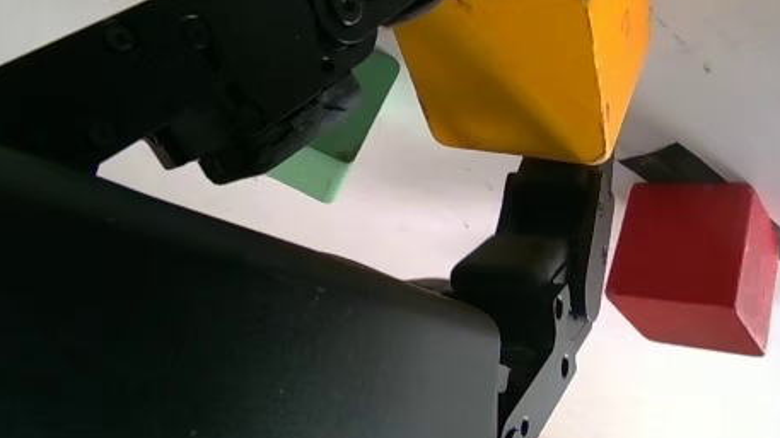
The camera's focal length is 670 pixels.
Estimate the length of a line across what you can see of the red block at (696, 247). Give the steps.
Physical size ≈ 6.3 cm
Edges: (682, 345), (705, 185)
Apparent size = √((705 − 682)² + (345 − 185)²) = 162 px
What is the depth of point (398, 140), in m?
0.301
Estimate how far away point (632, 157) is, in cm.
25.2
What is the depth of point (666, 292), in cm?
23.2
